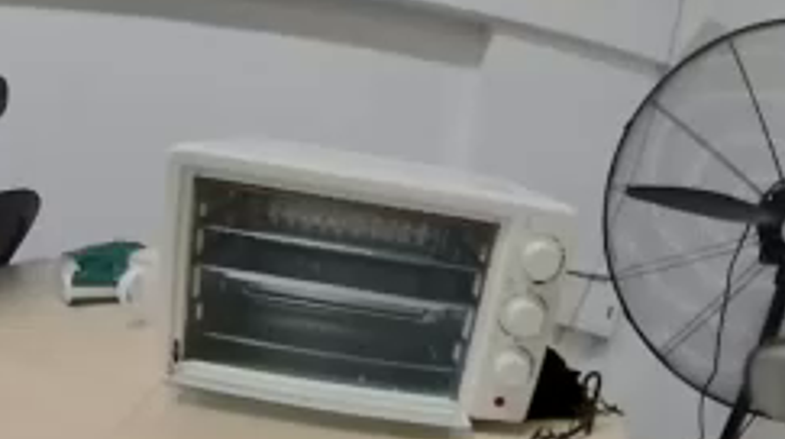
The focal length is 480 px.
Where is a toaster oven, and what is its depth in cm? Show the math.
Pixel: (356, 282)
Opposite edges: (166, 258), (552, 318)
Span in the image = √((552 − 166)² + (318 − 258)²) = 391 px
Real span ≈ 40.2 cm
Distance from the camera = focal length × real span / span in the image = 480 × 40.2 / 391 = 49.4 cm
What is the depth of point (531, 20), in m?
1.418
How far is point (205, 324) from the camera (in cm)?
54.4
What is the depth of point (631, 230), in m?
0.940
